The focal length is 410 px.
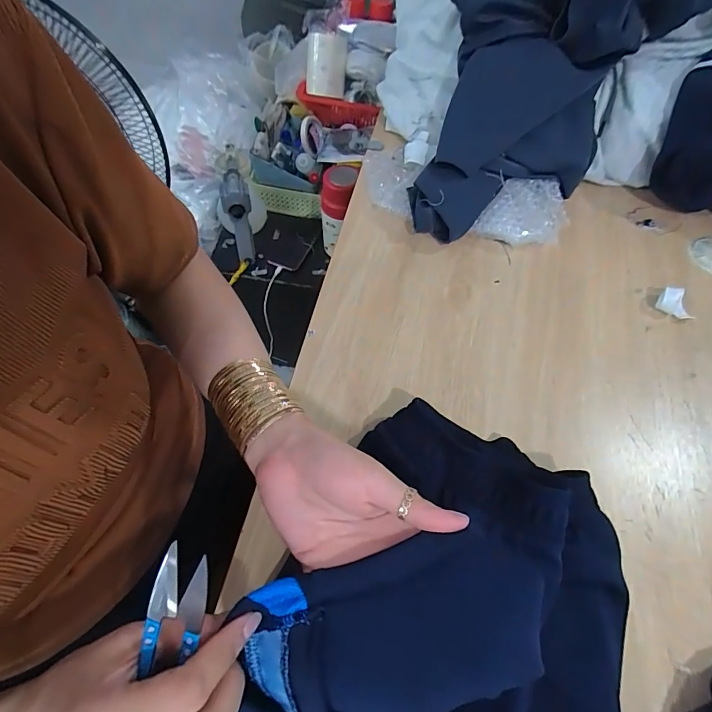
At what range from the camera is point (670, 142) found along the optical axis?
0.544 meters

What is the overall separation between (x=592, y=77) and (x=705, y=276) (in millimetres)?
303

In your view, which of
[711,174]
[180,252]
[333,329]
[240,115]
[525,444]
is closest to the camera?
[180,252]

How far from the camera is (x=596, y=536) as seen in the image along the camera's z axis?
0.337 metres

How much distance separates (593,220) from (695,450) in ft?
1.056

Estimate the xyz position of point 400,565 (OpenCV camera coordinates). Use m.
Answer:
(0.024, 0.113, 0.220)

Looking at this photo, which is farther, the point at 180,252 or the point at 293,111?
the point at 293,111

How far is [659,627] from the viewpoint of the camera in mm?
345

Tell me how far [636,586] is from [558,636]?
0.106 meters

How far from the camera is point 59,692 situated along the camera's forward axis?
19.7 cm

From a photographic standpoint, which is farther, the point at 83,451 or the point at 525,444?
the point at 525,444

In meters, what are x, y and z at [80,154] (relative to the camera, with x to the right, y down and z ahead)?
(-0.133, -0.097, 0.198)

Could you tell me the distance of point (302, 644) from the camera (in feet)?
0.673

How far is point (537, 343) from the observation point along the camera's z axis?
475mm

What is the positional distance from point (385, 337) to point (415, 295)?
6.9 cm

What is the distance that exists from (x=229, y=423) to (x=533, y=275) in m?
0.419

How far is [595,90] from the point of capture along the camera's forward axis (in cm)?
54.2

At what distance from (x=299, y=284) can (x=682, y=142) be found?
2.281 ft

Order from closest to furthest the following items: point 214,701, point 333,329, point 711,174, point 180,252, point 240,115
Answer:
point 214,701, point 180,252, point 333,329, point 711,174, point 240,115

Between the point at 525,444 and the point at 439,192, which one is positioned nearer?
the point at 525,444

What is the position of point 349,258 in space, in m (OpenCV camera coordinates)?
(-0.008, -0.122, 0.511)

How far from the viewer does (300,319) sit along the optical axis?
2.928 feet

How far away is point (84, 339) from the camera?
0.642 feet
